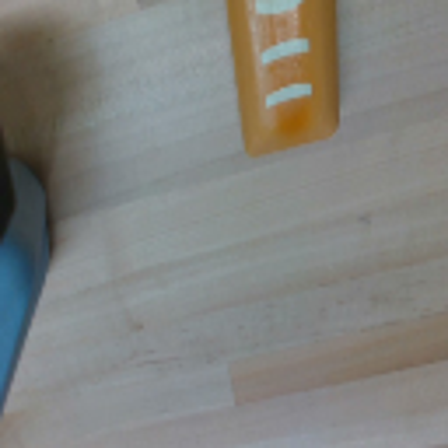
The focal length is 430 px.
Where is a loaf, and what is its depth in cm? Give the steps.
Pixel: (285, 71)
Edge pixels: (237, 79), (338, 70)
Apparent size = sqrt((338 - 237)^2 + (79 - 70)^2) = 101 px
True size: about 4.5 cm
Distance = focal length * true size / apparent size = 430 * 4.5 / 101 = 19.2 cm
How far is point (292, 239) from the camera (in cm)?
25.8
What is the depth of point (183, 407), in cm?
31.8
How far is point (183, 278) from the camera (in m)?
0.268
